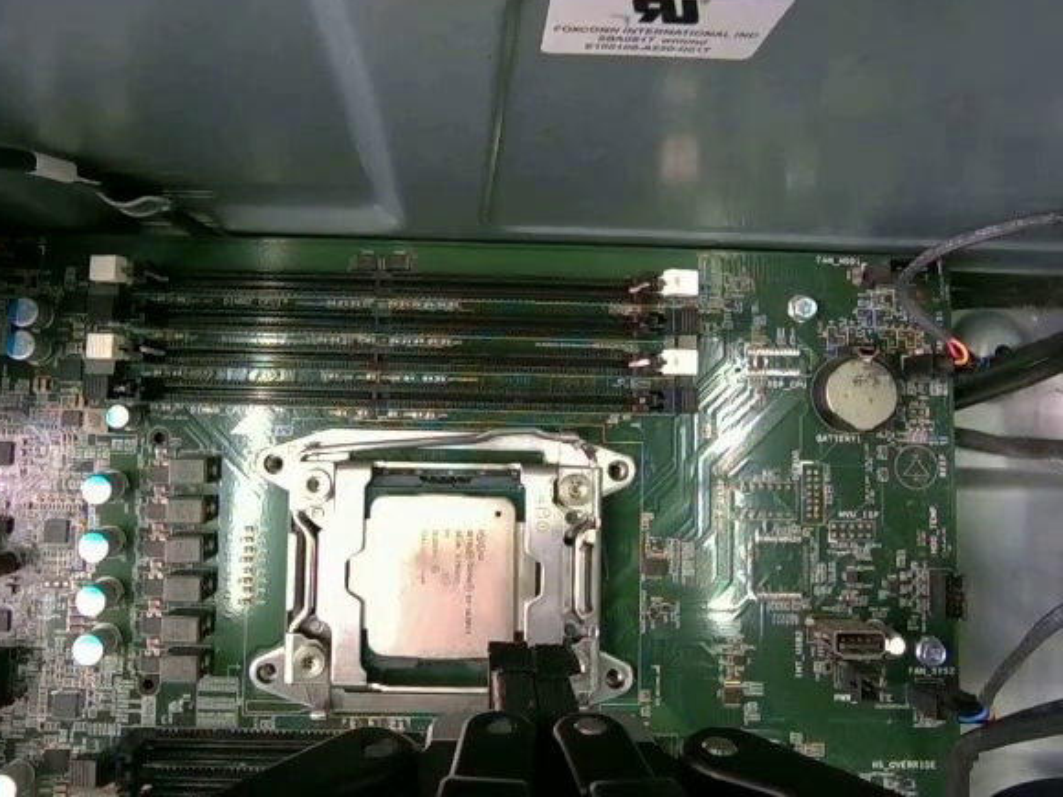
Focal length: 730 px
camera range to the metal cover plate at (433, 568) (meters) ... 0.189
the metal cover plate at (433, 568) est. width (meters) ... 0.043
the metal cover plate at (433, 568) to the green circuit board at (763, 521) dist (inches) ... 3.6
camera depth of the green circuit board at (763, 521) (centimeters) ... 20.0
